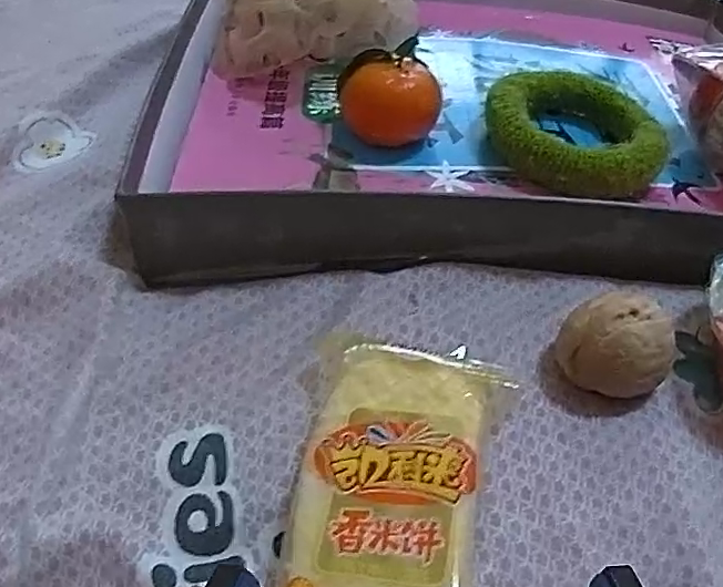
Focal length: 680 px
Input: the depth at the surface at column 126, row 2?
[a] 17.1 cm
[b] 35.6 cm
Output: [b]
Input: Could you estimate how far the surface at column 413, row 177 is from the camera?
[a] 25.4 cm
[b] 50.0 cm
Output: [a]
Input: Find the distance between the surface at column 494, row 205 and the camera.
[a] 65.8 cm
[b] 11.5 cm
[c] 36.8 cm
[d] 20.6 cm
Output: [d]
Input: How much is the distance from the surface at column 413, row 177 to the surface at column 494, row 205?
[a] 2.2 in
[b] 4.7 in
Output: [a]
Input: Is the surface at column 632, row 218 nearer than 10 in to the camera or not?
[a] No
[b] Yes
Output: [b]
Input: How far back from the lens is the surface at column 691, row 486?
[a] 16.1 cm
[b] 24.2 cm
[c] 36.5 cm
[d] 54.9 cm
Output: [a]
